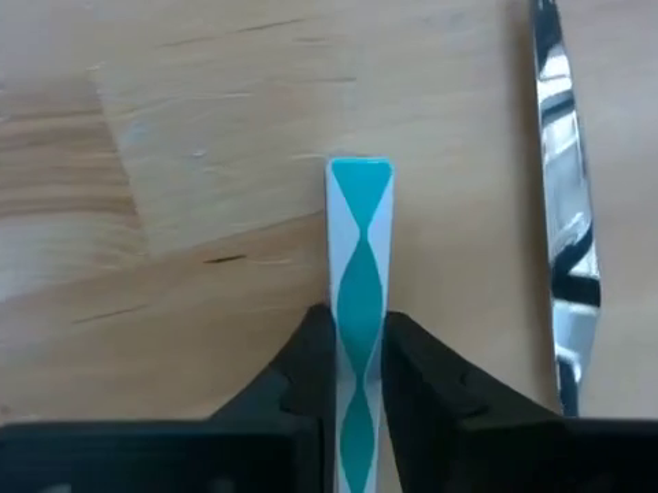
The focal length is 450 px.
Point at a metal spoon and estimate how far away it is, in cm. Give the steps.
Position in the image: (565, 206)
Edges: (545, 208), (590, 205)
Apparent size = sqrt((590 - 545)^2 + (208 - 205)^2) = 45 px
Actual size: about 1.2 cm
Distance = focal length * actual size / apparent size = 450 * 1.2 / 45 = 12.0 cm
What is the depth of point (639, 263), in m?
0.119
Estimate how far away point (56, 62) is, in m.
0.097
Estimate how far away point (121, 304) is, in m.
0.109
